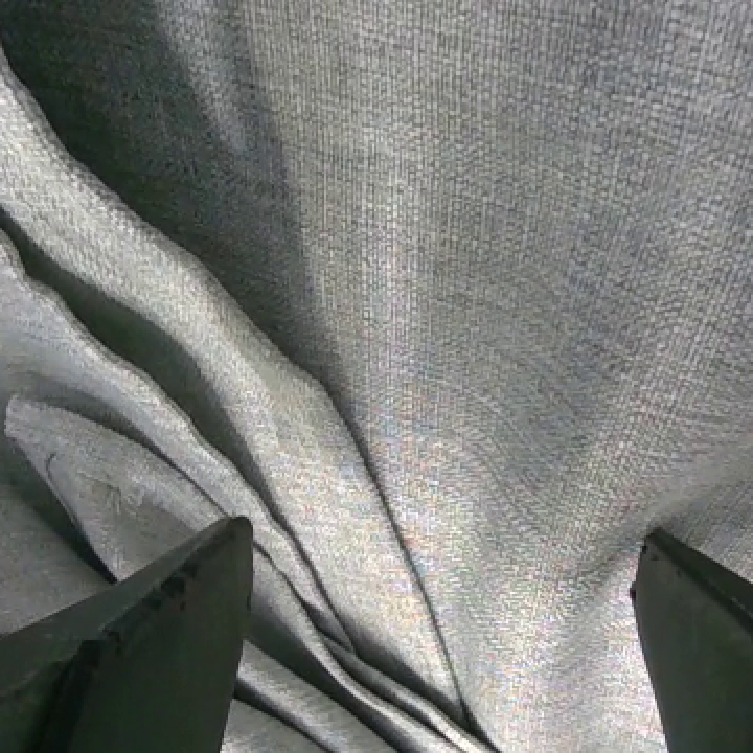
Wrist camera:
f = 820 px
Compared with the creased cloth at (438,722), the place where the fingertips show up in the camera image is higher.
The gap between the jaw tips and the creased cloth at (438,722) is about 2.8 inches.
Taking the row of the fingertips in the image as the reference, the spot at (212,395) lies above it.
